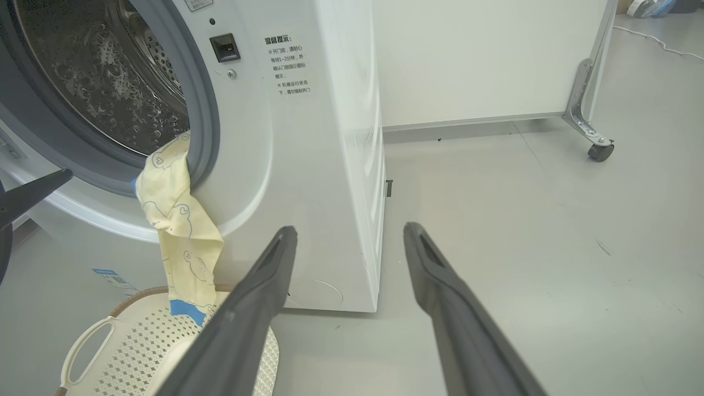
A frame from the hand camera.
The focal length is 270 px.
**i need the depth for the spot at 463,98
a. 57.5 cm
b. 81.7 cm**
b

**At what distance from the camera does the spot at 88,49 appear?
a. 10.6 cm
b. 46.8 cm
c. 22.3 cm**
b

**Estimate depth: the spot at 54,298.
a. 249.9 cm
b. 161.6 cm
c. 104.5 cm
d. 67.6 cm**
d

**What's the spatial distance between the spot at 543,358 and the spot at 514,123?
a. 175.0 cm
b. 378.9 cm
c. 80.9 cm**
c

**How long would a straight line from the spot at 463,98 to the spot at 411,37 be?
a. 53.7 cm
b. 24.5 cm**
b

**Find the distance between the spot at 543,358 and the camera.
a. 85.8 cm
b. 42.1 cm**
b

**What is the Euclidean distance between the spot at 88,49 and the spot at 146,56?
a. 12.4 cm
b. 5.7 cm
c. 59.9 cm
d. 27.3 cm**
a

